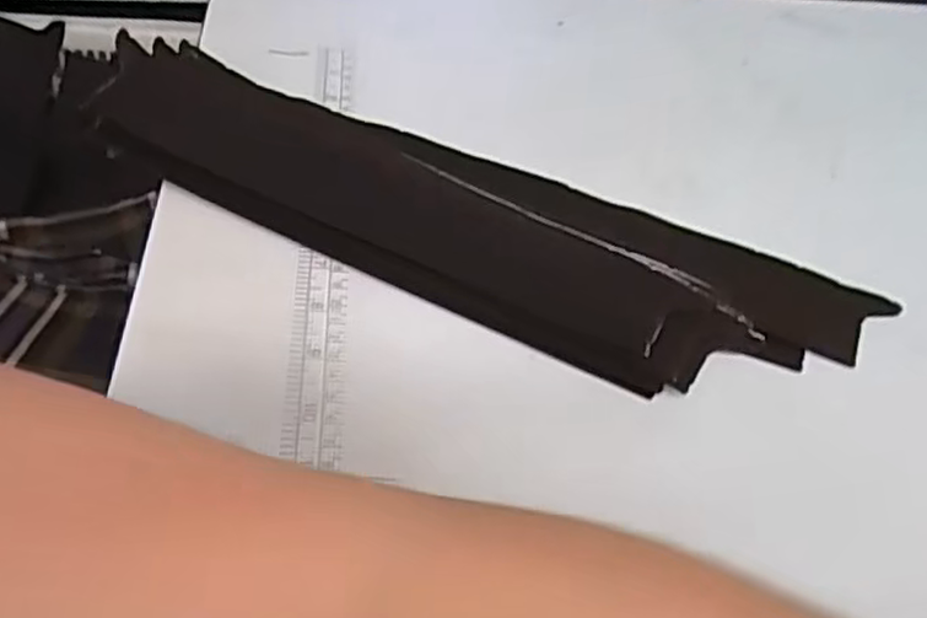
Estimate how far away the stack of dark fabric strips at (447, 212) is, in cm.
38.1
